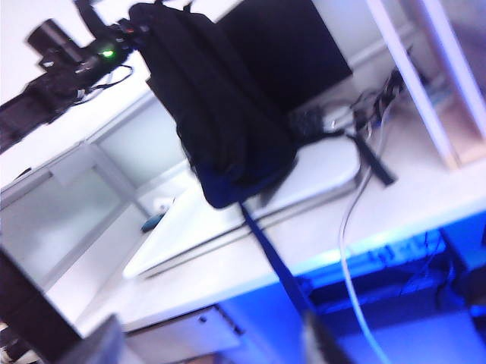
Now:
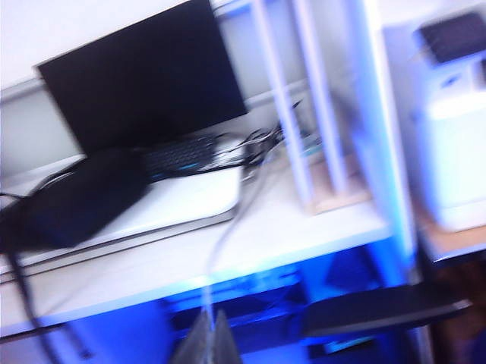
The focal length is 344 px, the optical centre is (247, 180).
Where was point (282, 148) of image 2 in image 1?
[401, 102]
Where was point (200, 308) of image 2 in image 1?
[339, 283]
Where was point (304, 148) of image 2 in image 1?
[429, 95]
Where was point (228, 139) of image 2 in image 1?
[334, 107]
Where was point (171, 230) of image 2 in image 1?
[297, 208]
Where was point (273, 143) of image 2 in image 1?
[388, 100]
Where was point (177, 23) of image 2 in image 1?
[264, 1]
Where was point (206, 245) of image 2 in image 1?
[334, 219]
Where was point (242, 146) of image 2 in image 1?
[353, 110]
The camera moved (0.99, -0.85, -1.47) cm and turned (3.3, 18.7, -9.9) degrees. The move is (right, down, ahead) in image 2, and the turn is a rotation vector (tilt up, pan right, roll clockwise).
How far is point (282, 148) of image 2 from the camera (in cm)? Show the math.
In image 1: (401, 102)
Lens distortion: small
Corrected for the turn = (401, 102) rotated by (-3.3, -18.7, 9.9) degrees = (287, 144)
Parallax in x = 287 - 282 = 5 px, too small to triangulate
Depth: about 101.2 cm
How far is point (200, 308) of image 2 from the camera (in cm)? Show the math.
In image 1: (339, 283)
Lens distortion: small
Corrected for the turn = (339, 283) rotated by (-3.3, -18.7, 9.9) degrees = (205, 307)
Parallax in x = 205 - 200 = 5 px, too small to triangulate
Depth: about 154.7 cm
